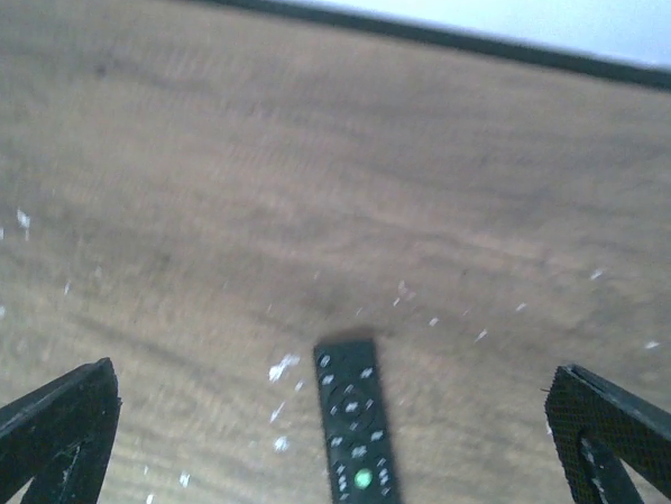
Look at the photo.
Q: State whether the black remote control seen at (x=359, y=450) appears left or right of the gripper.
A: Right.
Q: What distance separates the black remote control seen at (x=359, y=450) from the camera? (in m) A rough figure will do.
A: 0.26 m.
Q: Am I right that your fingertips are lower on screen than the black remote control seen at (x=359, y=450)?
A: No.
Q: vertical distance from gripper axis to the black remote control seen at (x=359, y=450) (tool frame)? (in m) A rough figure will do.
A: 0.16 m down.
